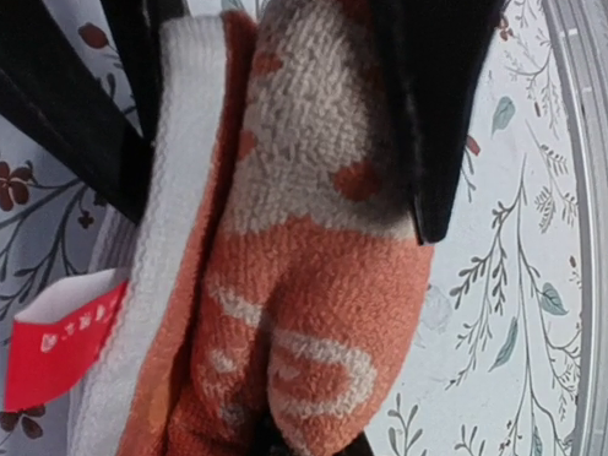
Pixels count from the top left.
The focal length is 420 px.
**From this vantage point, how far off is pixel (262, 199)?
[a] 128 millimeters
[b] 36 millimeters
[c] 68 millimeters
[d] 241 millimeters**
c

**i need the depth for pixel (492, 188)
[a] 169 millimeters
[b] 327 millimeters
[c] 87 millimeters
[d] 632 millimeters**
a

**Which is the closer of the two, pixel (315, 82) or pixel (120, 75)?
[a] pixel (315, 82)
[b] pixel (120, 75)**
a

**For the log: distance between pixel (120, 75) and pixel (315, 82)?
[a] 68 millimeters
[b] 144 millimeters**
a

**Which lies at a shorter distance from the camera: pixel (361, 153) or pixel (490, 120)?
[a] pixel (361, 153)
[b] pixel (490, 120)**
a

